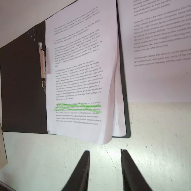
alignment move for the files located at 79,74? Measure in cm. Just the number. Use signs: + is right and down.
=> [-5.7, -1.3]
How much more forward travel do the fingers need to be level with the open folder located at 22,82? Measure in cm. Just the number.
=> 28.1
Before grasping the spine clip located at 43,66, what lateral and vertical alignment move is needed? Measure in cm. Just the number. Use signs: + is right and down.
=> [-15.9, -2.4]
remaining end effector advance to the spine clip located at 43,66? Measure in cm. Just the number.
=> 22.8
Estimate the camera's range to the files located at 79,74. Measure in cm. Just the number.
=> 26.0
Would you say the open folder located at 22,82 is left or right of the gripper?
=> left
